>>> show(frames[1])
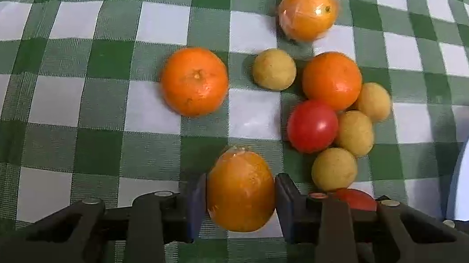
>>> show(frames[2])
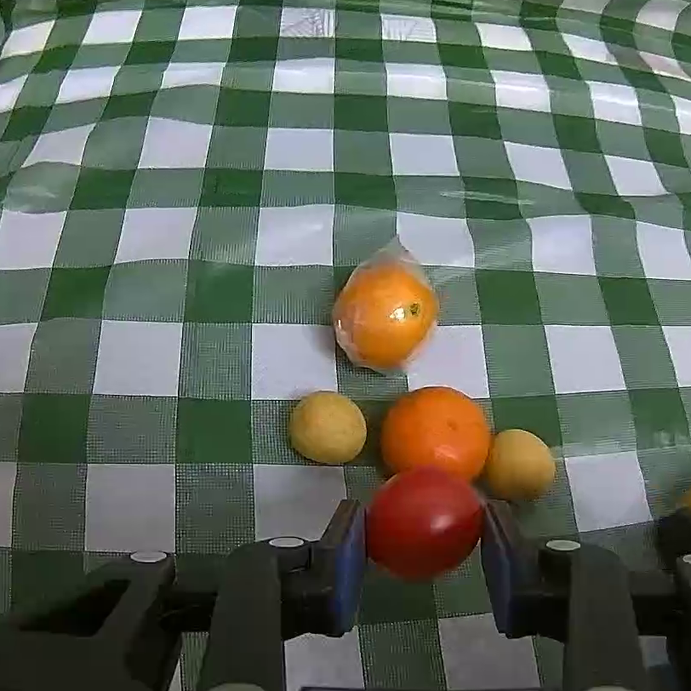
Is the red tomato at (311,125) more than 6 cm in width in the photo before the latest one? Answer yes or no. no
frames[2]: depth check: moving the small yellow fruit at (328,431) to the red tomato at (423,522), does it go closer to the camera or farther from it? closer
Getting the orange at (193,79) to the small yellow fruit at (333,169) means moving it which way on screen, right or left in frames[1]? right
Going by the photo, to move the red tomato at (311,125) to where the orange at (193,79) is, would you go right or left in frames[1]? left
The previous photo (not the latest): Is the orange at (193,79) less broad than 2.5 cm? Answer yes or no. no
